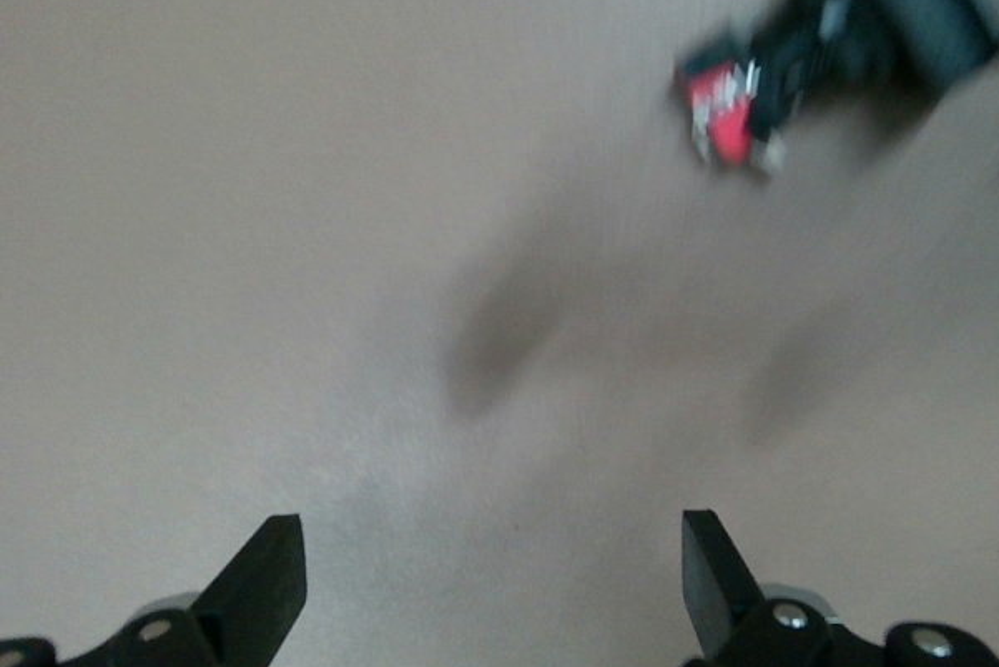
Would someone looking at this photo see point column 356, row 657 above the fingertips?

No.

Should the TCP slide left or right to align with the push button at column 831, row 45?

Confirmed: right.

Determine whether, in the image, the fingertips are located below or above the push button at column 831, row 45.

In the image, the fingertips are below the push button at column 831, row 45.

